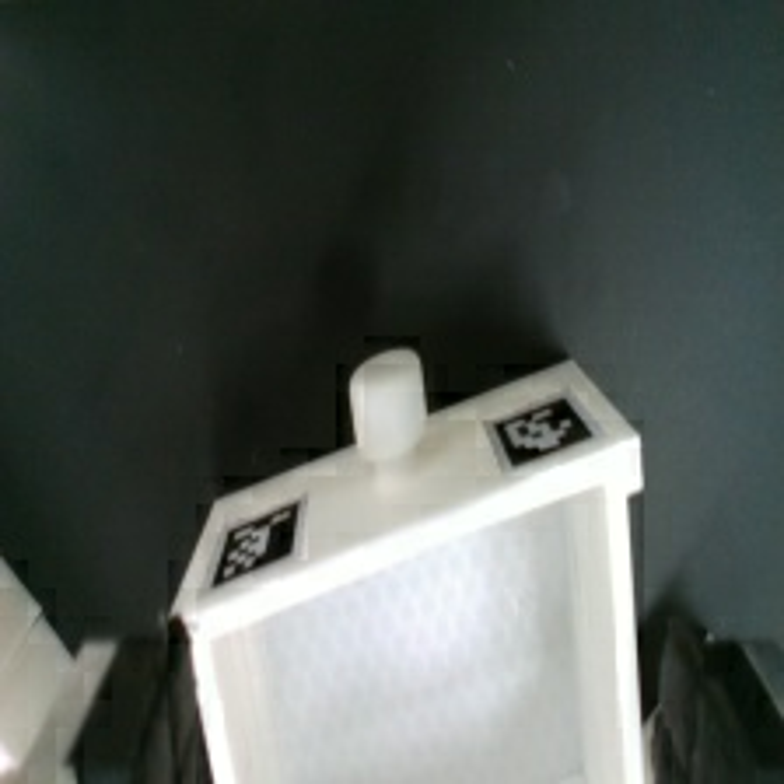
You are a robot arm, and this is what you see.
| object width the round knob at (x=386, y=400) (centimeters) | 2 |
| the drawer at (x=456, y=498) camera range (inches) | 5 |
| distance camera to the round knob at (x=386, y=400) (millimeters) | 135 |
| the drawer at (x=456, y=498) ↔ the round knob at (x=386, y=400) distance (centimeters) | 2 |
